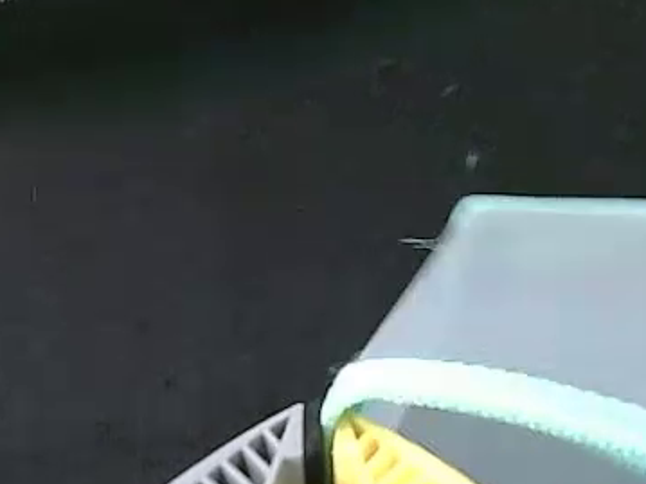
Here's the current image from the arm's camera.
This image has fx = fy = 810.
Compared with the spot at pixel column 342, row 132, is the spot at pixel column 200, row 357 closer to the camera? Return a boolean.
true
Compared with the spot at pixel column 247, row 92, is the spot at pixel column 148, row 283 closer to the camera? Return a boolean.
true
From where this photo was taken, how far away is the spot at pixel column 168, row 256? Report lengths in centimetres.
40.2
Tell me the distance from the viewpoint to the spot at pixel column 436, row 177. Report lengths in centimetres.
37.0
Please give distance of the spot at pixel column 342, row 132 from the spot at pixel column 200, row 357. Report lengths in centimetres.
13.4
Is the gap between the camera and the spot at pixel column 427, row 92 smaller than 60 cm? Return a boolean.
true
